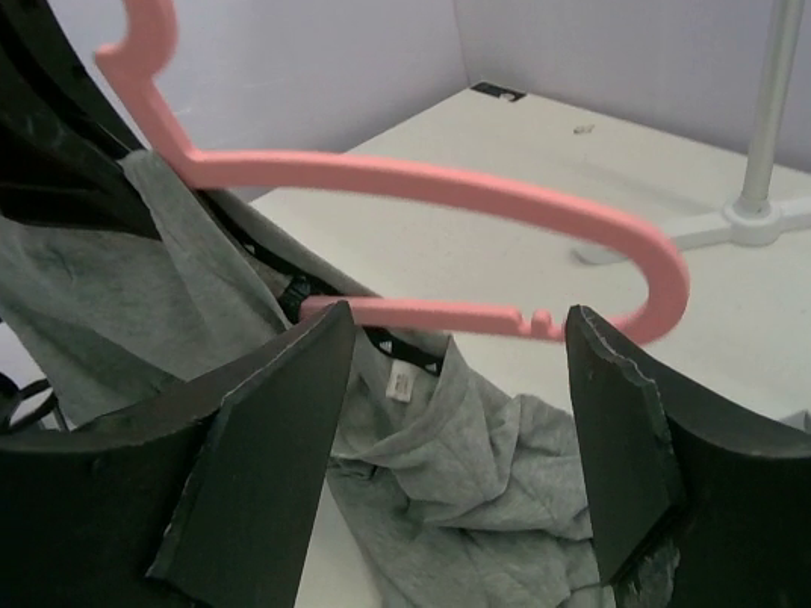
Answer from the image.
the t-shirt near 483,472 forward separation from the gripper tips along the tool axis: 37mm
